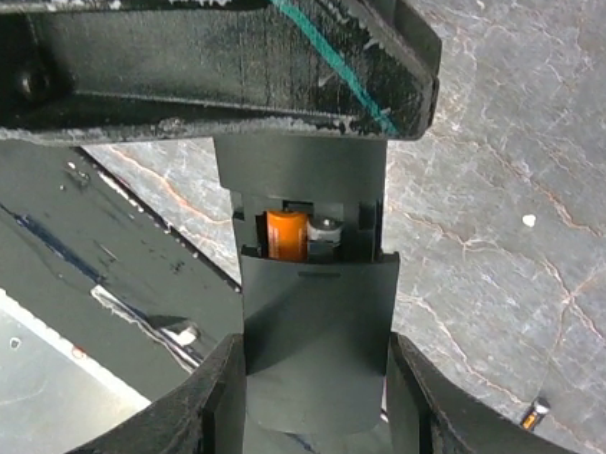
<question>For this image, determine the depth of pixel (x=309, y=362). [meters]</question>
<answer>0.138 meters.</answer>
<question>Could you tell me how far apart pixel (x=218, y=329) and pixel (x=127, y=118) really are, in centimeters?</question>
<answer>26.3 centimeters.</answer>
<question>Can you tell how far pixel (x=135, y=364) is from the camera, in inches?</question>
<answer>14.7 inches.</answer>
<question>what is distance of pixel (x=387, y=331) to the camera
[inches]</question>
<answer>5.6 inches.</answer>
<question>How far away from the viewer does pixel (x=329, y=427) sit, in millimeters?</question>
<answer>149 millimeters.</answer>
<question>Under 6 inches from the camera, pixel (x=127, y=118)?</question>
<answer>Yes.</answer>
